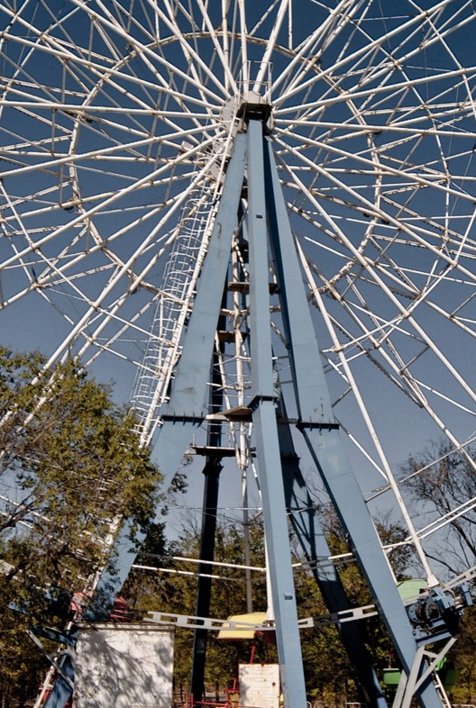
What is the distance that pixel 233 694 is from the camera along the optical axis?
21.7 meters

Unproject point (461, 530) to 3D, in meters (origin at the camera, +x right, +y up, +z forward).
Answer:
(8.38, -6.62, 37.03)

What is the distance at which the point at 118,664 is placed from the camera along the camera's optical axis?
16077 mm

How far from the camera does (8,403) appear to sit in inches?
548

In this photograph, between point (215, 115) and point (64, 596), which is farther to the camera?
point (215, 115)

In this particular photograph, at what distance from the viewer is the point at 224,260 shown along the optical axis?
18192mm

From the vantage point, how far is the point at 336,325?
2031cm

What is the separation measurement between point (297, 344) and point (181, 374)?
2.13 metres

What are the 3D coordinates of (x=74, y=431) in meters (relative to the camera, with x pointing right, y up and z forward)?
(-2.36, -1.11, 14.54)

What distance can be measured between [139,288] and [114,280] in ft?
2.88

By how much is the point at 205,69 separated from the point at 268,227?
128 inches

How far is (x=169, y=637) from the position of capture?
641 inches

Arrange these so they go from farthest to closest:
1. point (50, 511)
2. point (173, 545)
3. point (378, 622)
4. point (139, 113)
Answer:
point (173, 545) > point (378, 622) > point (139, 113) > point (50, 511)

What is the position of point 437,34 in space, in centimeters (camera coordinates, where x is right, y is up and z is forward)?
(395, 632, 1943)

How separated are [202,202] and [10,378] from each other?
7734 millimetres

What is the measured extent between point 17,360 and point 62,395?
0.92 meters

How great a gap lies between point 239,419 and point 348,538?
3022mm

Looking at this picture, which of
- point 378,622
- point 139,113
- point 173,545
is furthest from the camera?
point 173,545

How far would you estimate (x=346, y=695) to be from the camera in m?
37.1

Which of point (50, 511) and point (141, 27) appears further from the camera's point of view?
point (141, 27)

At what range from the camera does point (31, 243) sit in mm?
18120

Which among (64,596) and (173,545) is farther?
(173,545)

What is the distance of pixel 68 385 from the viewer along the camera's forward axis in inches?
590
